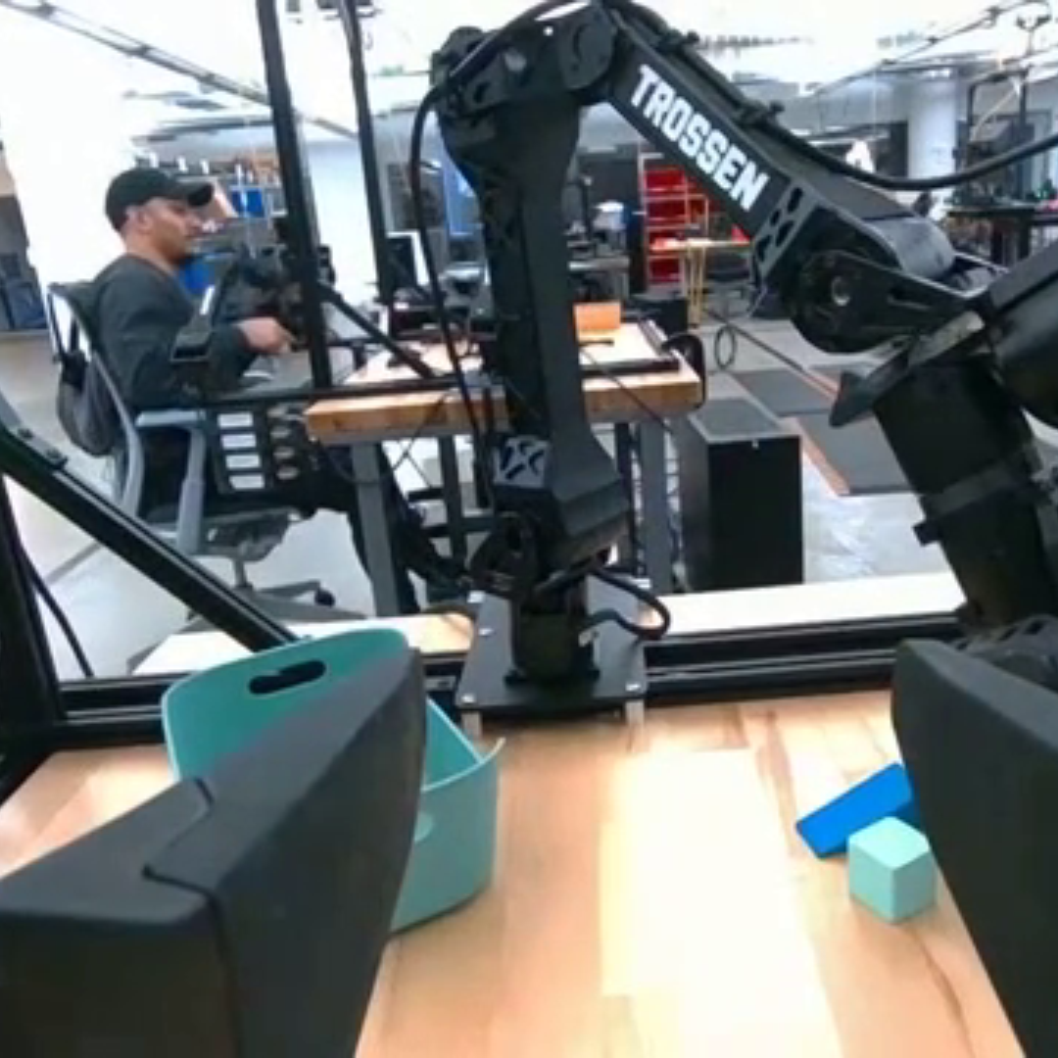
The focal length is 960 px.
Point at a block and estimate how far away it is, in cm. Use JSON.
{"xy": [894, 865], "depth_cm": 42.2}
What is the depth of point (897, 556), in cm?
297.6
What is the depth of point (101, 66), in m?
4.49
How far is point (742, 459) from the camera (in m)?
2.36
